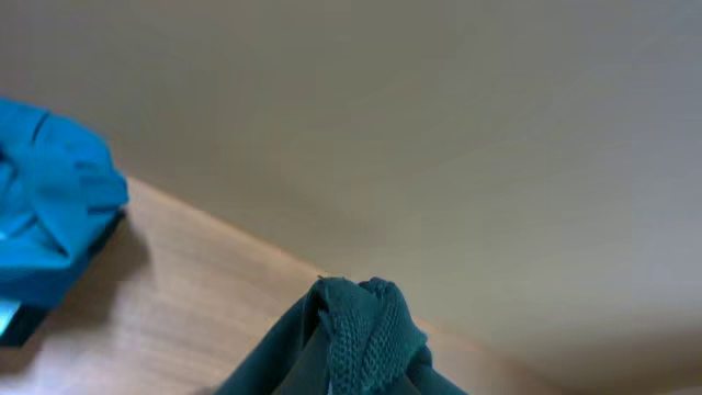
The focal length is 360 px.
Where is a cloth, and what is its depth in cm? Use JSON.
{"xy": [61, 182], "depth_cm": 40.3}
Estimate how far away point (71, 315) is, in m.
0.449
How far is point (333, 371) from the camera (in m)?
0.064
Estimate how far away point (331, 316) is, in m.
0.083
